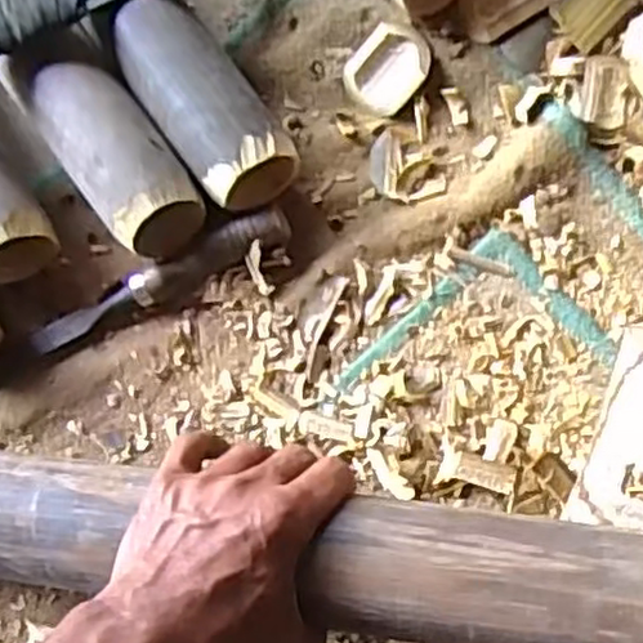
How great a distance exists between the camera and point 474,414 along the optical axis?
51.9 centimetres

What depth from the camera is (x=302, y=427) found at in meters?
0.535

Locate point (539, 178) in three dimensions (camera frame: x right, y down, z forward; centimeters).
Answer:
(13.7, -8.5, 54.4)

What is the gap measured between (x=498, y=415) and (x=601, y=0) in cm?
26.2

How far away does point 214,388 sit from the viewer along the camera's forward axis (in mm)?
561

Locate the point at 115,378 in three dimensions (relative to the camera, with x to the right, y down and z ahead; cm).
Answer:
(-13.6, 4.1, 57.2)

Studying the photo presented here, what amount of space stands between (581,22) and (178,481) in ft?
1.232

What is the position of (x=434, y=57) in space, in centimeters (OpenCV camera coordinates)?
(7.4, -16.2, 57.4)

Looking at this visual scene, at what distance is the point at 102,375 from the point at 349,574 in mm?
242

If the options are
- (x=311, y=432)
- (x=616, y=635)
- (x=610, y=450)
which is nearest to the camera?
(x=616, y=635)

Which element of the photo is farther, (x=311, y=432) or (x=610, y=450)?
(x=311, y=432)

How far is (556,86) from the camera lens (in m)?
0.557

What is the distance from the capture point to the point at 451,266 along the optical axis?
548 mm

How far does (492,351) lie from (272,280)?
15.0cm

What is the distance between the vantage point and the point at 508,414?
52.0 centimetres

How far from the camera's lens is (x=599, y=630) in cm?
37.9

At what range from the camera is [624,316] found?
20.55 inches

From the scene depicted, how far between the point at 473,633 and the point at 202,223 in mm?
315

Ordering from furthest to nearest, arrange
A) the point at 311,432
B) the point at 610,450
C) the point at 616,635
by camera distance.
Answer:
1. the point at 311,432
2. the point at 610,450
3. the point at 616,635

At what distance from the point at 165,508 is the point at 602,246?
311 millimetres

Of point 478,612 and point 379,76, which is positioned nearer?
point 478,612

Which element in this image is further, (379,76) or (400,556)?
(379,76)

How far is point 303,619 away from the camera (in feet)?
1.379
